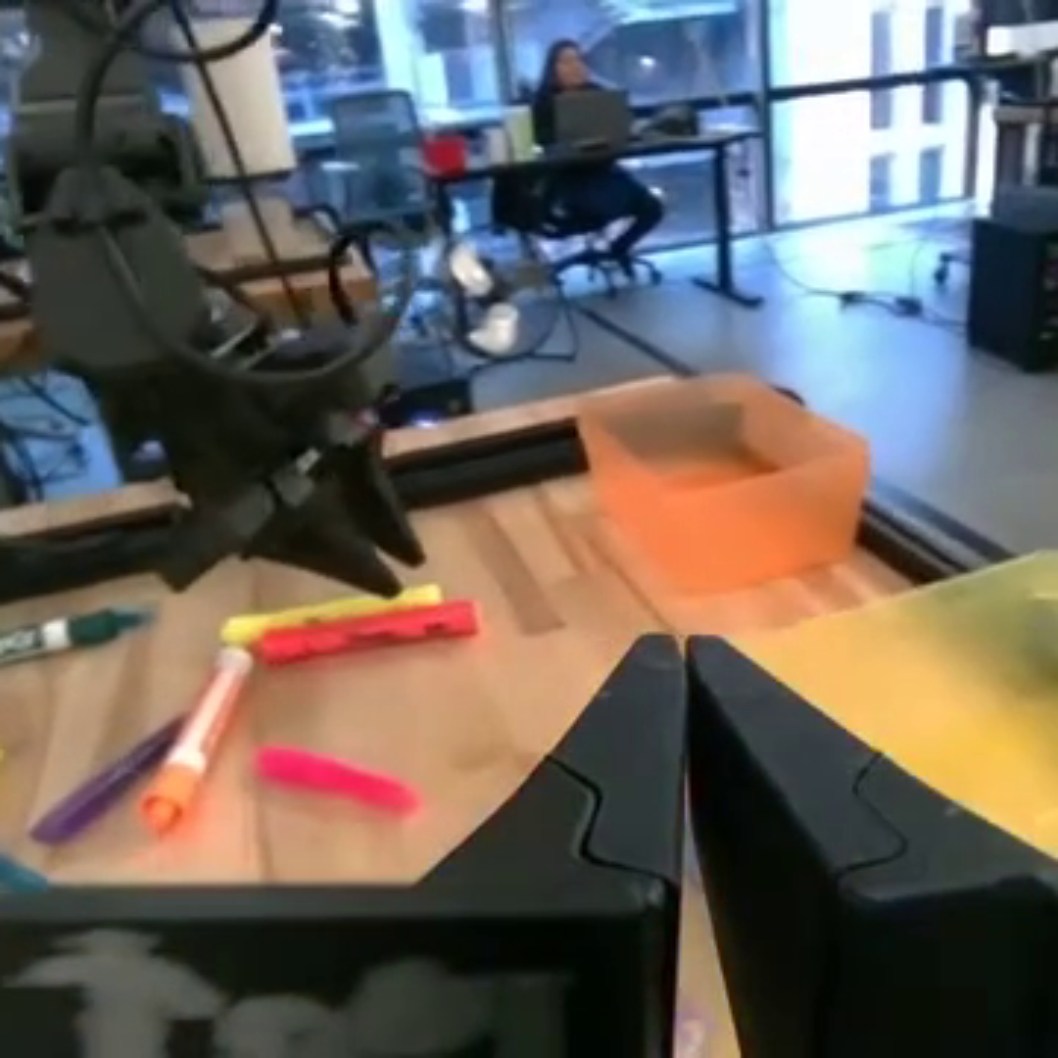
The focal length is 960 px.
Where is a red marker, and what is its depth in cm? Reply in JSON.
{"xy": [430, 621], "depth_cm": 51.5}
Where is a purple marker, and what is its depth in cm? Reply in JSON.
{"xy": [66, 821], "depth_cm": 40.3}
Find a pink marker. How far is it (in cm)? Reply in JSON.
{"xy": [307, 768], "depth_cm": 41.9}
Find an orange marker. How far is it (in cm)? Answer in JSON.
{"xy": [189, 759], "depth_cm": 42.1}
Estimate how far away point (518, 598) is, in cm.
55.5
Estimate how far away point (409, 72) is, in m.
4.404
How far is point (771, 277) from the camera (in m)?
4.787
